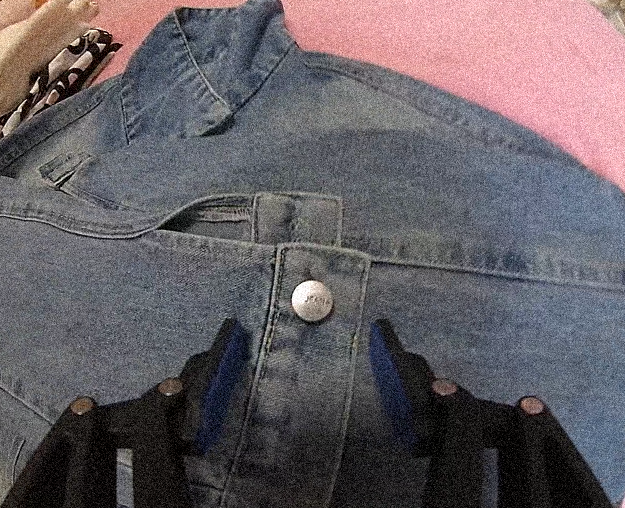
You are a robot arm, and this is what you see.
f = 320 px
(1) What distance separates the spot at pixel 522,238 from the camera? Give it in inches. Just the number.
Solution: 4.7
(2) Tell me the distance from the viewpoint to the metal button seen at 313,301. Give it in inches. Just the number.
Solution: 4.7
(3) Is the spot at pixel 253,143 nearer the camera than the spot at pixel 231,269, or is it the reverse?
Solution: spot at pixel 231,269
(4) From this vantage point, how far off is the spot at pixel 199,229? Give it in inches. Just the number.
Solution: 5.5
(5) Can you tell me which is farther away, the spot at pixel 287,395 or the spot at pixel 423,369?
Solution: spot at pixel 287,395
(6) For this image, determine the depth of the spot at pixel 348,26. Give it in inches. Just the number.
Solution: 8.4
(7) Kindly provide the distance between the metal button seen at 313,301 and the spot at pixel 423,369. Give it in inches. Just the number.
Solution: 2.0
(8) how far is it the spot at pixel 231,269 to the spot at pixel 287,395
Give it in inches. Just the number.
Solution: 2.2
